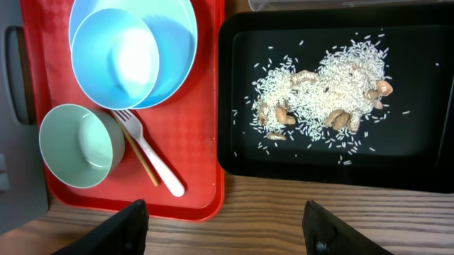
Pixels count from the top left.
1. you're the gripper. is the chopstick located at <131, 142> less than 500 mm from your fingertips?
yes
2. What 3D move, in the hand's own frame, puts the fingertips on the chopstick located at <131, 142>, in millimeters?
The TCP reaches the chopstick located at <131, 142> after a tool-frame translation of 139 mm to the left, 90 mm down and 226 mm forward.
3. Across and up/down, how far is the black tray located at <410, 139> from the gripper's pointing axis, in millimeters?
The in-plane displacement from the gripper axis to the black tray located at <410, 139> amounts to 218 mm to the right and 54 mm down.
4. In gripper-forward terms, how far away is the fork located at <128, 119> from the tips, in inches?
Roughly 9.3 in ahead of the tips.
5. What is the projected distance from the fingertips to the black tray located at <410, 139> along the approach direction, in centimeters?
Roughly 16.9 cm ahead of the tips.
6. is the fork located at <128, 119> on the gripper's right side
no
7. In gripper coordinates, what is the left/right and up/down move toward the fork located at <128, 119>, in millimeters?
The sideways and vertical offset from the gripper's axis to the fork located at <128, 119> is 141 mm to the left and 58 mm down.
